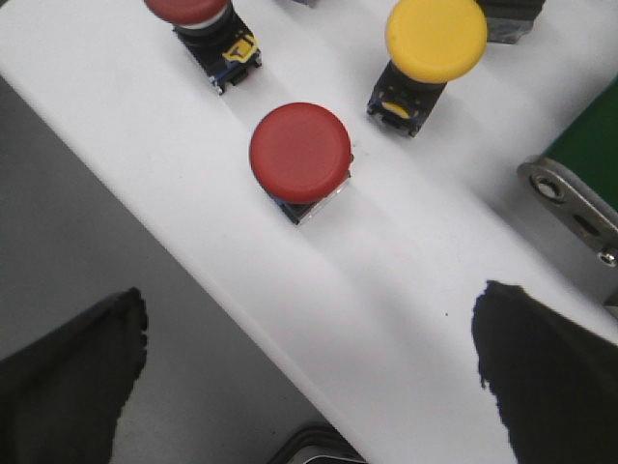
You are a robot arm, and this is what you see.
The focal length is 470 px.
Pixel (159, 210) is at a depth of 24.7 cm.
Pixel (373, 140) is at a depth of 24.9 cm.
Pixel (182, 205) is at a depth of 24.7 cm.
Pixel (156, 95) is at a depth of 25.7 cm.
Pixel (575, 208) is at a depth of 18.0 cm.
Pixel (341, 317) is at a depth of 23.6 cm.
